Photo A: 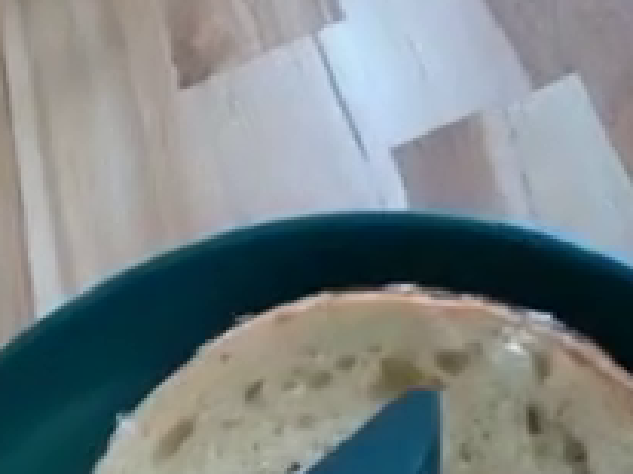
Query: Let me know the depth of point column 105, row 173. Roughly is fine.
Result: That's 247 mm.
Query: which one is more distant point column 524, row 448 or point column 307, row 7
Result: Point column 307, row 7 lies farther out.
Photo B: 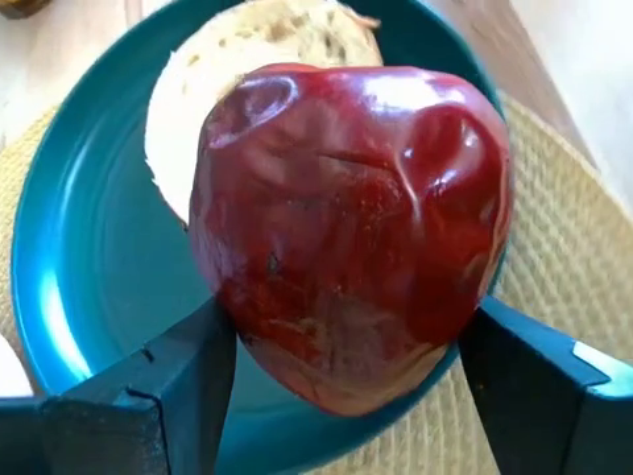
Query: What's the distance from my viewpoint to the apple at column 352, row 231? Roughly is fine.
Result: Looks like 70 mm.
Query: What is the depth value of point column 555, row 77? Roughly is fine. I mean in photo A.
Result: Approximately 214 mm.
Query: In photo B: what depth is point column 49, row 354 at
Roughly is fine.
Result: 161 mm from the camera.
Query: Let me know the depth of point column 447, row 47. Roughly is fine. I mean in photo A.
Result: The camera is 228 mm from point column 447, row 47.
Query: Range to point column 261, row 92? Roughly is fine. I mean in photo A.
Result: That's 241 mm.
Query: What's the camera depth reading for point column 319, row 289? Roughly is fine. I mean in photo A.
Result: I'd estimate 182 mm.
